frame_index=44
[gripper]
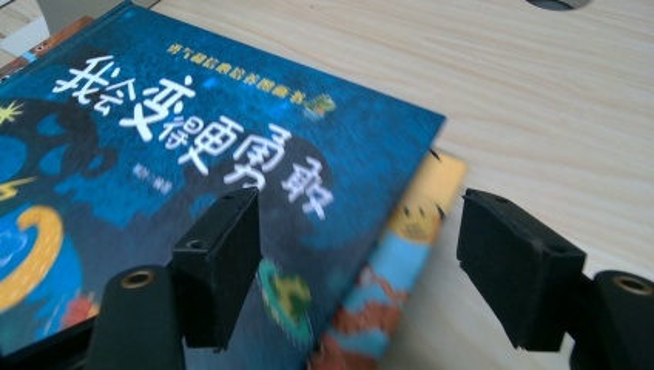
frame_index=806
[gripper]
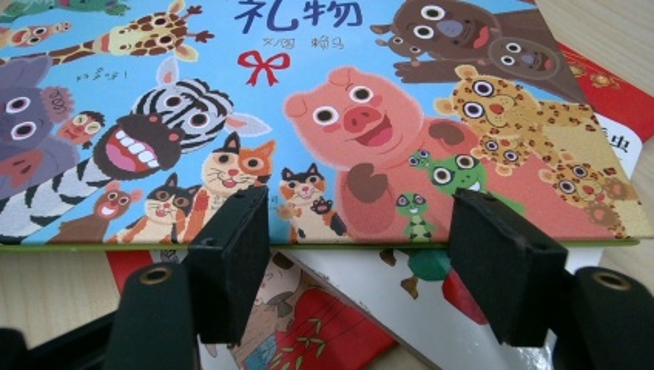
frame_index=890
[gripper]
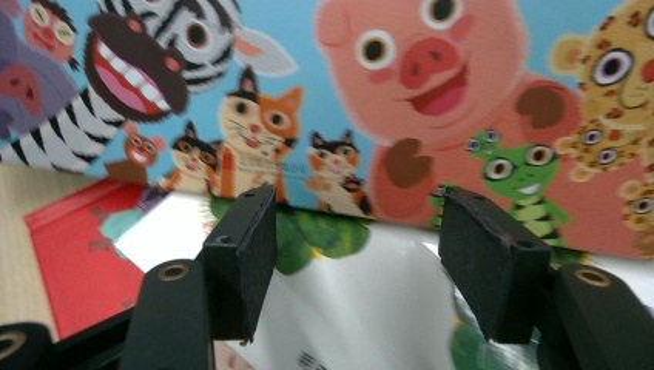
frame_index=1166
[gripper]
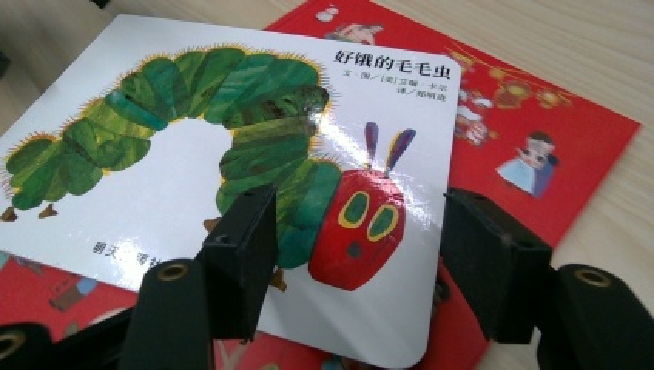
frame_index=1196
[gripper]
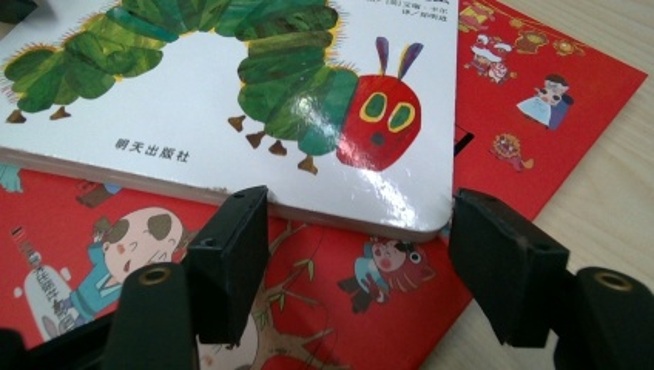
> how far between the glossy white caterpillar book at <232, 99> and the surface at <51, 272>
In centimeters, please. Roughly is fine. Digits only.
8
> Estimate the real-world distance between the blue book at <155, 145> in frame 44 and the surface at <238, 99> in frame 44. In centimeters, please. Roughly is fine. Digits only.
5
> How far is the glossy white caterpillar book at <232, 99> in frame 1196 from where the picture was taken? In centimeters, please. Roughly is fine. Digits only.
11
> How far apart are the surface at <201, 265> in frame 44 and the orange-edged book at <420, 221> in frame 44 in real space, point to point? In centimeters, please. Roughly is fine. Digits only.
9
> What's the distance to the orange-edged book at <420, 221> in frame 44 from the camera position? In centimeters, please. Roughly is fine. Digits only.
13
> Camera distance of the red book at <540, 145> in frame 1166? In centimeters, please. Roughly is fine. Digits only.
13
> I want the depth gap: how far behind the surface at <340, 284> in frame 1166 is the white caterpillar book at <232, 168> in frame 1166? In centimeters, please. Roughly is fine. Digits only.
3
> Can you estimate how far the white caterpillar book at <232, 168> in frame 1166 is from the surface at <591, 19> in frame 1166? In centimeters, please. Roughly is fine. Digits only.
21
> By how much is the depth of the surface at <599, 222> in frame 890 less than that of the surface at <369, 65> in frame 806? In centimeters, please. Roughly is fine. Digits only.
5
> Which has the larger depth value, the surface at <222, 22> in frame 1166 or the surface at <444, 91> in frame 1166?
surface at <222, 22> in frame 1166
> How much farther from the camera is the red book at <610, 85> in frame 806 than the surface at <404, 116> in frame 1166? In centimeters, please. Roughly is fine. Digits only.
4
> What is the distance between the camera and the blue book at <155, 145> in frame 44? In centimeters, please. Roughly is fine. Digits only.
16
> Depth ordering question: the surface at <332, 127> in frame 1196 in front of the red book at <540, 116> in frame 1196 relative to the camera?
yes
